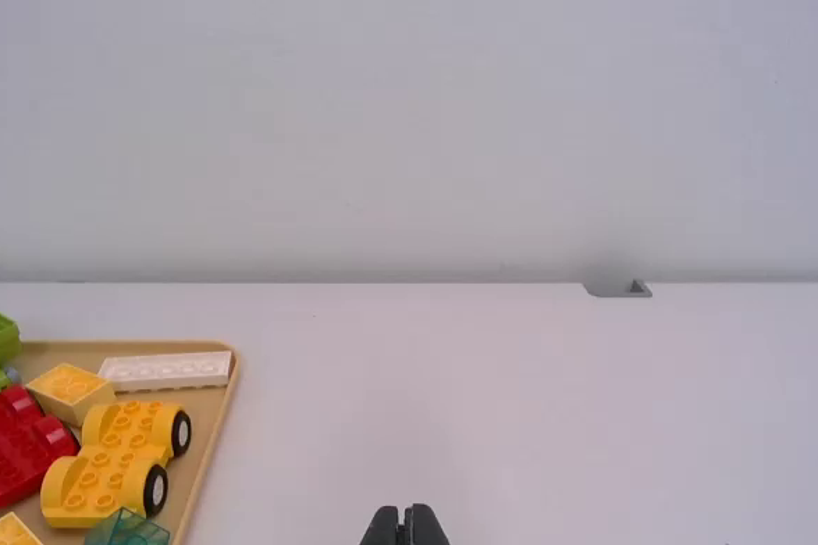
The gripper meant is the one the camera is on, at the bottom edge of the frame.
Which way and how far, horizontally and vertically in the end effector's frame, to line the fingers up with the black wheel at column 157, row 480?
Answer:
13.9 cm to the left, then 13.9 cm down
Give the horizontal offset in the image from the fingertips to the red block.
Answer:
24.4 cm to the left
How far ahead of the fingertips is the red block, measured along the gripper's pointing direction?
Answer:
roughly 19.7 cm
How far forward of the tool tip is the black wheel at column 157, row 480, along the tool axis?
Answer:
roughly 17.5 cm
